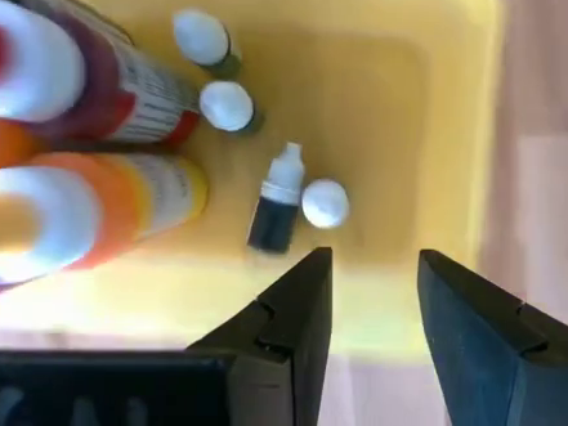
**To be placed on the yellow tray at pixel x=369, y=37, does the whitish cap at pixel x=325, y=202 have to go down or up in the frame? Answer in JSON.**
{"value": "up"}

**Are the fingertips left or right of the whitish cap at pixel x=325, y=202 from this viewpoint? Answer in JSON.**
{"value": "right"}

